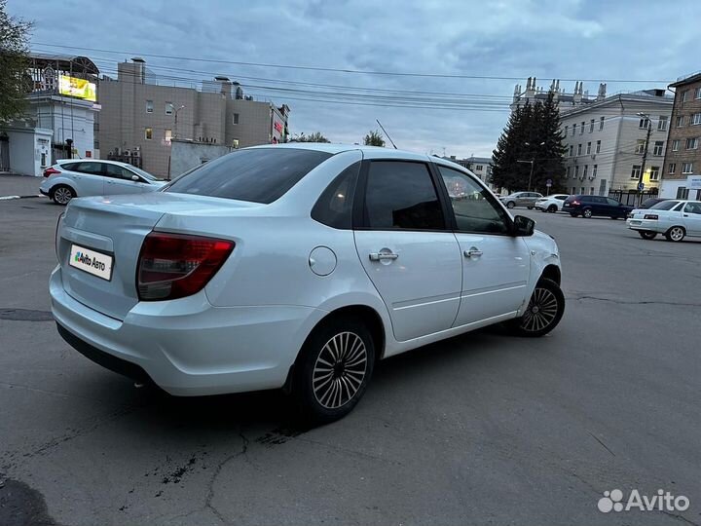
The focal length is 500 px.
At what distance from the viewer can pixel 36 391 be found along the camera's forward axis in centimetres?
355

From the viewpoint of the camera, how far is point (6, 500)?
7.78 feet

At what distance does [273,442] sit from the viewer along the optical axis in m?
3.02

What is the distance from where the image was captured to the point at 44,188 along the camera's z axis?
1711cm

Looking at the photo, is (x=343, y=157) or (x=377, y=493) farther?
(x=343, y=157)

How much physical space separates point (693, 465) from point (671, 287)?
23.7 ft

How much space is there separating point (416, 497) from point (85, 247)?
237cm

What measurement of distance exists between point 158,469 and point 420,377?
7.19 ft

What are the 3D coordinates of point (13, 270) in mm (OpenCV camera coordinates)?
(-4927, 107, 7352)

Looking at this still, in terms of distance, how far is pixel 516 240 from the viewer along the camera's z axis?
472cm

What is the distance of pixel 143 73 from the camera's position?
59.0m

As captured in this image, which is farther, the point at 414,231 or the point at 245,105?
the point at 245,105

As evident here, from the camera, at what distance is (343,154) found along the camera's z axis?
136 inches

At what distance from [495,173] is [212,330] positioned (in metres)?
75.3

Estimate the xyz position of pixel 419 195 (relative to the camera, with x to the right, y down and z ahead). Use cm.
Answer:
(53, -52, 386)

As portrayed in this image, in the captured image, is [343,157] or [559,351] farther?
[559,351]

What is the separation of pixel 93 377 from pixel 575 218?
3764cm

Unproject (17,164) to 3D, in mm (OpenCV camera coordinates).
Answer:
(-22794, -6755, 34406)

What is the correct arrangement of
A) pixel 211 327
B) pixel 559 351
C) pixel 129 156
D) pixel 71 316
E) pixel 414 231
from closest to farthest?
pixel 211 327 < pixel 71 316 < pixel 414 231 < pixel 559 351 < pixel 129 156

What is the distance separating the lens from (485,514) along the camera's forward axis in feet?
8.10

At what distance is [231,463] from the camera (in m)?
2.79

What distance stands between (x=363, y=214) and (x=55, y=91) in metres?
51.1

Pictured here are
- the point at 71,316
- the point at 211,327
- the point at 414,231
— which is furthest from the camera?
the point at 414,231
